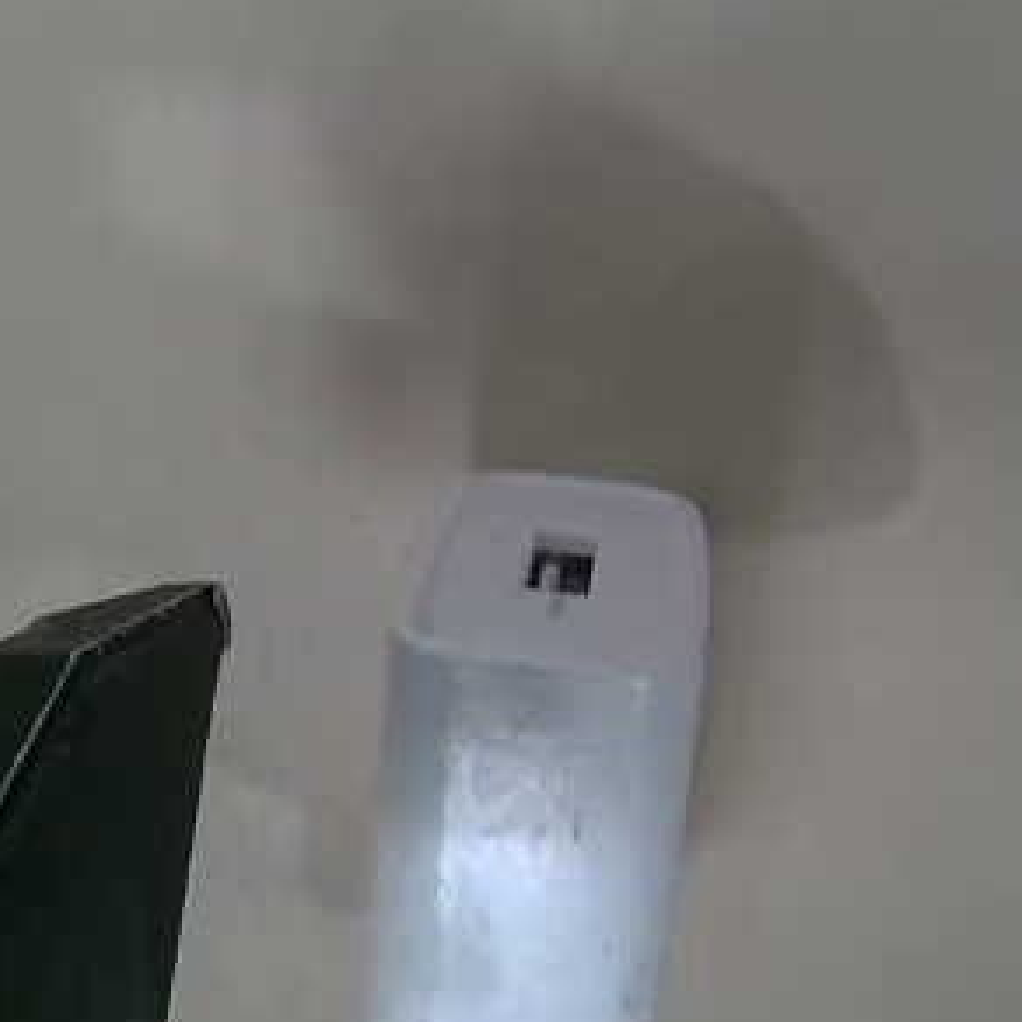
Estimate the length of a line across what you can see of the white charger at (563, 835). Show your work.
Real span ≈ 2.4 cm
Edge pixels: (379, 812), (682, 850)
Span in the image = sqrt((682 - 379)^2 + (850 - 812)^2) = 305 px
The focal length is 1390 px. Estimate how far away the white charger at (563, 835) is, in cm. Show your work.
Distance = focal length * real span / span in the image = 1390 * 2.4 / 305 = 10.9 cm
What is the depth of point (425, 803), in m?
0.106
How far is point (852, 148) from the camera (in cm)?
11.3
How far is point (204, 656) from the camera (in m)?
0.101
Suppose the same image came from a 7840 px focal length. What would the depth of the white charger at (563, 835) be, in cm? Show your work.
Distance = focal length * real span / span in the image = 7840 * 2.4 / 305 = 61.7 cm
